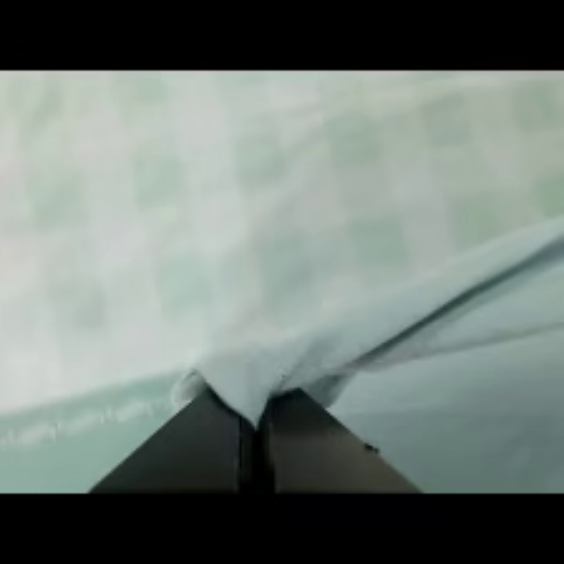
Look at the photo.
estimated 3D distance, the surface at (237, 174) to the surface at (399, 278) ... 14.9 cm
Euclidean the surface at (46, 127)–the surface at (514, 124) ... 37.4 cm
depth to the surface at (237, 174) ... 47.1 cm
